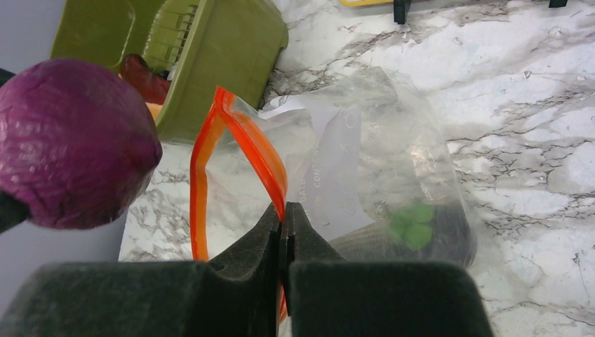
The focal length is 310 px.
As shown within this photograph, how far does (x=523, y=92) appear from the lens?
29.8cm

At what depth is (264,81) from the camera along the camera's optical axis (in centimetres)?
44.1

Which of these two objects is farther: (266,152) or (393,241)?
(393,241)

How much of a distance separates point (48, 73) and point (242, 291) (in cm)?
12.6

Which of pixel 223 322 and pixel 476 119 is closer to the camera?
pixel 223 322

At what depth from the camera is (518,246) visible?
0.938 feet

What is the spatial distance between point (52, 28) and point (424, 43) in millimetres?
603

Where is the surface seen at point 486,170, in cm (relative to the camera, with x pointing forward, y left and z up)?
(30.7, -19.0, 0.0)

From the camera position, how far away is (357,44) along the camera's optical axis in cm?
40.0

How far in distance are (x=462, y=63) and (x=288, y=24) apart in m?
0.260

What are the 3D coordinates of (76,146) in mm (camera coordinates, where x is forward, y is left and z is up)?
(111, 82, 9)

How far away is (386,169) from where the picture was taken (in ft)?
1.139

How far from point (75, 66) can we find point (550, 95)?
371 mm

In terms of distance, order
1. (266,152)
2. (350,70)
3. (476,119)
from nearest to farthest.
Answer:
(266,152)
(476,119)
(350,70)

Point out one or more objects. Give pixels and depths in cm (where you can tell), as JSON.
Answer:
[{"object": "orange-red zipper", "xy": [258, 150], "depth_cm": 12.7}, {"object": "clear zip-top bag", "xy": [379, 147]}, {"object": "olive-green bin", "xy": [227, 59], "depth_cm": 36.9}]

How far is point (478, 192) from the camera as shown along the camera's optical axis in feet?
1.013

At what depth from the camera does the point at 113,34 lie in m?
0.571

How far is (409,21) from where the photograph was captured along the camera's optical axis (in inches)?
14.43
